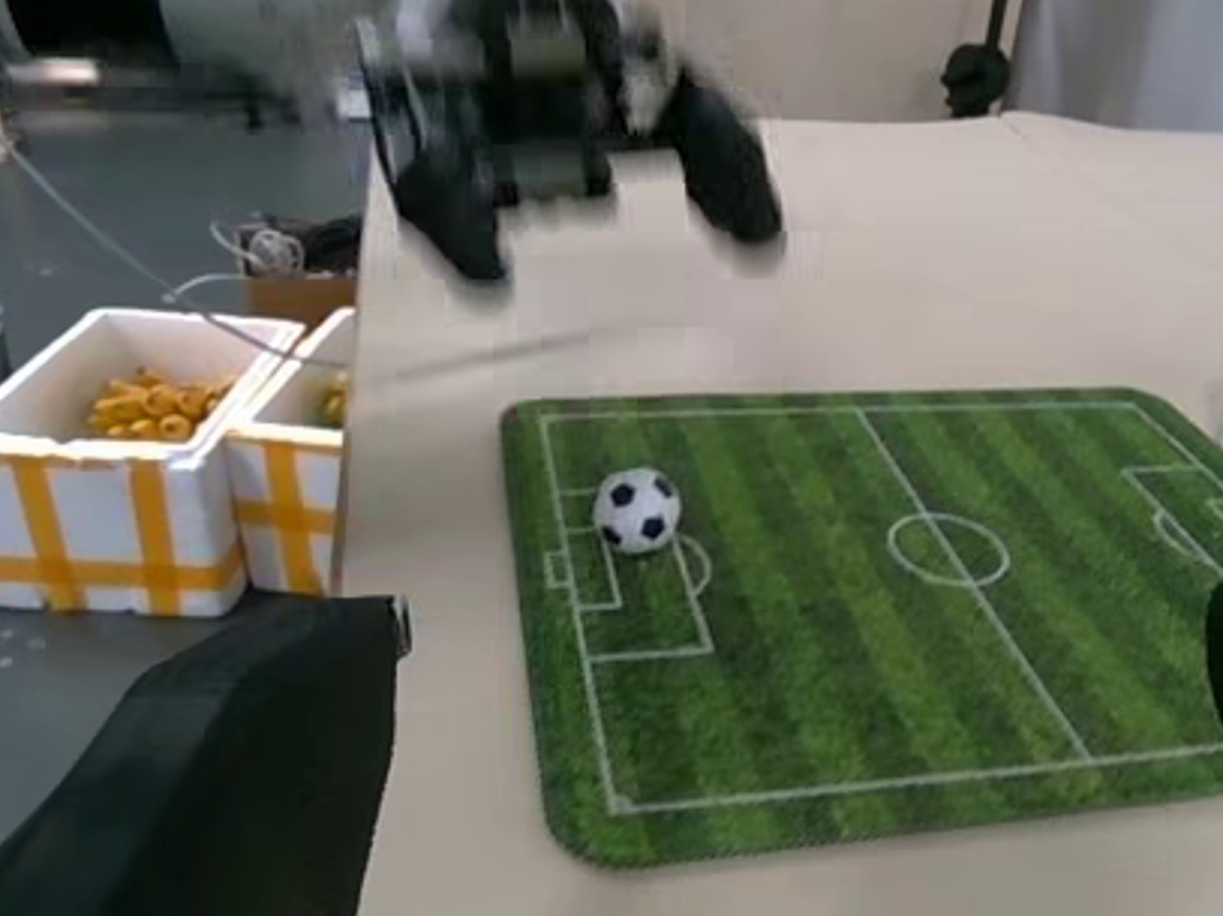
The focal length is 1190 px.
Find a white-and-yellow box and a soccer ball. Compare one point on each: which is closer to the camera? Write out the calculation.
White-and-yellow box: pixel (70, 521), depth ≈ 142.2 cm
Soccer ball: pixel (638, 506), depth ≈ 31.1 cm
Depths: 31.1 < 142.2
Closer to the camera: soccer ball
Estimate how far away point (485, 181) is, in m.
0.31
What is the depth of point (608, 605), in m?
0.29
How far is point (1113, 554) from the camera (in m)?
0.34
